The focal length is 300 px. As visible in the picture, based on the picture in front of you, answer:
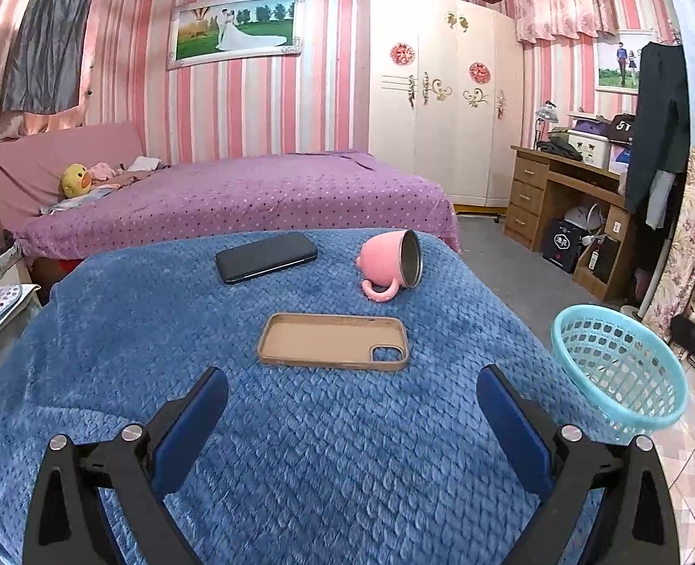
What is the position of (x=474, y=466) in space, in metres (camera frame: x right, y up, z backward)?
(0.094, -0.137, -0.182)

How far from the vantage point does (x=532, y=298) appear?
135.5 cm

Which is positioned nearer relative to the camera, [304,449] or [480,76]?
[304,449]

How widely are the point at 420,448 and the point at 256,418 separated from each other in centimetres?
13.1

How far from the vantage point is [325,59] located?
2.343 meters

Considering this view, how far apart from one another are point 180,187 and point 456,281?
1.331 meters

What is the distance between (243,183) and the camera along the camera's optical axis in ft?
3.835

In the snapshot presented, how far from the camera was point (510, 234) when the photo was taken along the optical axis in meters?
2.174

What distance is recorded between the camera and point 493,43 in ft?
6.316

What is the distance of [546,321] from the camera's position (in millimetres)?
1176

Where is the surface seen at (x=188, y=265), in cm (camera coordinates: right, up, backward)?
(-25.5, 2.8, -44.1)

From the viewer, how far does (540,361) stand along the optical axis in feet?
0.887

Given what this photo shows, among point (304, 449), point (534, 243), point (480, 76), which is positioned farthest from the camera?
point (480, 76)

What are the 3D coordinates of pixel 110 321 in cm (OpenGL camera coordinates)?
(-31.2, -5.1, -31.0)

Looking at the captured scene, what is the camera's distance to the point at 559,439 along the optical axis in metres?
0.058

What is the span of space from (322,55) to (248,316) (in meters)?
2.957

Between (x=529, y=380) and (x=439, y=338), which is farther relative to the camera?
(x=439, y=338)

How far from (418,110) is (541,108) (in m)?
1.022

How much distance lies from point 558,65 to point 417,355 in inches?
118.72

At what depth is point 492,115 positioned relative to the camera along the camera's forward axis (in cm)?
226.9

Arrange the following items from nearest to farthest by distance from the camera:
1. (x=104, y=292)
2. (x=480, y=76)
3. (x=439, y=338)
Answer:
(x=439, y=338) < (x=104, y=292) < (x=480, y=76)

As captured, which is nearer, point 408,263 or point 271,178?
point 408,263

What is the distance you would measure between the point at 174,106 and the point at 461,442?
3.273m
